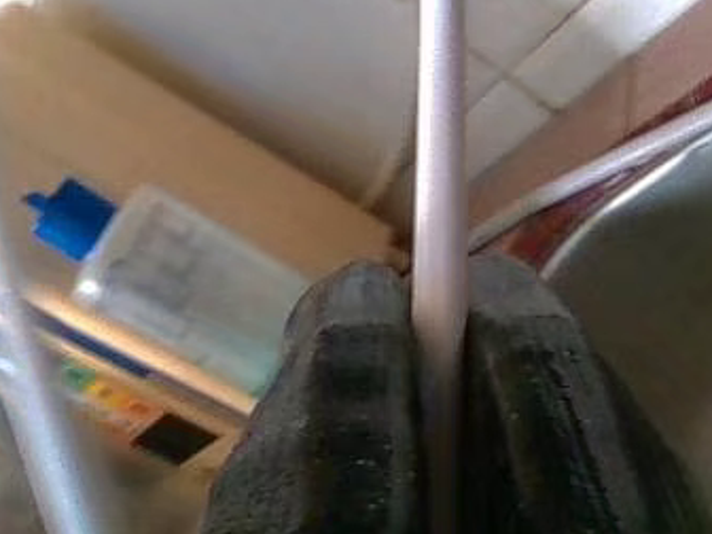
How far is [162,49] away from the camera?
49.7 centimetres

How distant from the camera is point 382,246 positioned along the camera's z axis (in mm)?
504

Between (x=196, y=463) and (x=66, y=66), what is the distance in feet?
0.74

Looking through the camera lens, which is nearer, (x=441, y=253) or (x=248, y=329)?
(x=441, y=253)

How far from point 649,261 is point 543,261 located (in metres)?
0.05

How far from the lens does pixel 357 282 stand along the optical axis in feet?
0.27

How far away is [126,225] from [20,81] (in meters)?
0.13

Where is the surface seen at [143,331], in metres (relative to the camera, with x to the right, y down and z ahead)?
(-0.092, 0.027, 0.367)

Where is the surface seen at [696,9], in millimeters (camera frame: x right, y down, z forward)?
(153, -116, 375)

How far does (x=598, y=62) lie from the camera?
41.8 centimetres

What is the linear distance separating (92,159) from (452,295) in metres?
0.38

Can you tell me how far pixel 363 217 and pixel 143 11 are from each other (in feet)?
0.57

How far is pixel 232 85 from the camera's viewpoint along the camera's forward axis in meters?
0.50

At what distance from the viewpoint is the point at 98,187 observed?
1.380 feet

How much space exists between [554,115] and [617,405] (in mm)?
406

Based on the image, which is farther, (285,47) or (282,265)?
(285,47)

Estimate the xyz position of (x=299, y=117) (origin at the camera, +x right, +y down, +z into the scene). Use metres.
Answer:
(-0.034, -0.089, 0.504)

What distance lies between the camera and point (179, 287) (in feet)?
1.16

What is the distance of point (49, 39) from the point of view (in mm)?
449

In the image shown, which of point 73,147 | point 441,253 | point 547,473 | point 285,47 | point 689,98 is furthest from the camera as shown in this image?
point 285,47

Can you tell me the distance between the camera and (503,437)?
0.212 feet

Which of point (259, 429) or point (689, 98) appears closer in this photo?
point (259, 429)

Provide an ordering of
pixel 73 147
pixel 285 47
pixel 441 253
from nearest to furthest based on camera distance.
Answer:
1. pixel 441 253
2. pixel 73 147
3. pixel 285 47
